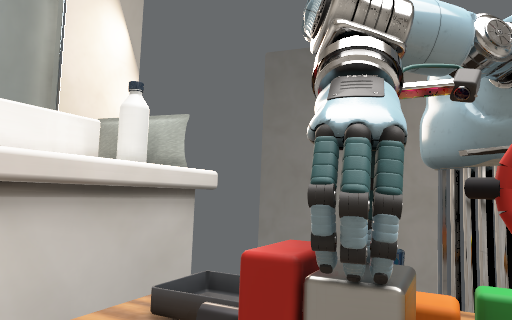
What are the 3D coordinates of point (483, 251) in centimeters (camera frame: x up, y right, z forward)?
(-18.2, 45.2, 82.4)

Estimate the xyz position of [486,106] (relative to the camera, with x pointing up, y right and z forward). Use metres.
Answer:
(0.105, 0.452, 0.814)

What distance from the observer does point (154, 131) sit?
1.031 metres

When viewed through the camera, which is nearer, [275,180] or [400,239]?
[400,239]

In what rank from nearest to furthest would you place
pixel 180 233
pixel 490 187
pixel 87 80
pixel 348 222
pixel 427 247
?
pixel 348 222 → pixel 490 187 → pixel 180 233 → pixel 87 80 → pixel 427 247

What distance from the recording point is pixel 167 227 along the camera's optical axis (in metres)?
0.958

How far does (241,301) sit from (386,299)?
8.2 centimetres

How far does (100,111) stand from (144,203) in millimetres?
1353

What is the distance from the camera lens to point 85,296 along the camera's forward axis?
744 millimetres

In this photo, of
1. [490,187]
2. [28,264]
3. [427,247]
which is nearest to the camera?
[490,187]

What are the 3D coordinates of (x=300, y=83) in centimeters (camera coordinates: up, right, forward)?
(88.4, 51.4, 479.6)

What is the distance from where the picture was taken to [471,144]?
2.738 ft

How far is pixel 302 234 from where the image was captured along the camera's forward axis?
182.31 inches

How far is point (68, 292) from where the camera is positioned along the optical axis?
27.99 inches

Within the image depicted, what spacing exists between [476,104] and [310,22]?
20.61 inches

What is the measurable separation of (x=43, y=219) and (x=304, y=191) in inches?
161.50

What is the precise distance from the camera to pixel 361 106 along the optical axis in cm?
23.7

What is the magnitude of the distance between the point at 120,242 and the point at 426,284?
391.0cm

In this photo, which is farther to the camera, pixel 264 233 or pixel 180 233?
pixel 264 233

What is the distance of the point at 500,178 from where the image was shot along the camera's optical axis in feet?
1.079

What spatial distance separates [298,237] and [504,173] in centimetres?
441.3

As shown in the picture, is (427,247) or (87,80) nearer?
(87,80)

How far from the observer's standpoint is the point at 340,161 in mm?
4519
